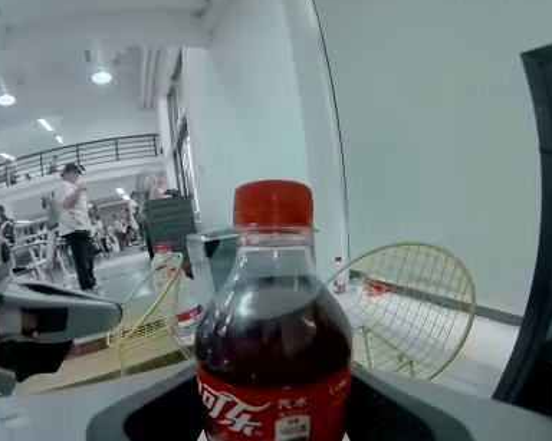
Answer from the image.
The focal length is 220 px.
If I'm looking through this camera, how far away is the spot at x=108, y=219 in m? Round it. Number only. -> 4.3
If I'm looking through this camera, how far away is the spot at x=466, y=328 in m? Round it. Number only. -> 0.3
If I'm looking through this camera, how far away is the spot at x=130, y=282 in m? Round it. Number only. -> 2.1
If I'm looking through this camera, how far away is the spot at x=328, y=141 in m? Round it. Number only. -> 1.1
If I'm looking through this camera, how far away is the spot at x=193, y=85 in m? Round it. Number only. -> 2.3
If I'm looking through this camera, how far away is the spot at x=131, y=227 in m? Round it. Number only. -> 4.6
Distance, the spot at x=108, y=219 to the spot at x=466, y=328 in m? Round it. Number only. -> 5.8
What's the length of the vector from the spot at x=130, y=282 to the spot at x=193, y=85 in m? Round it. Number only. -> 2.4
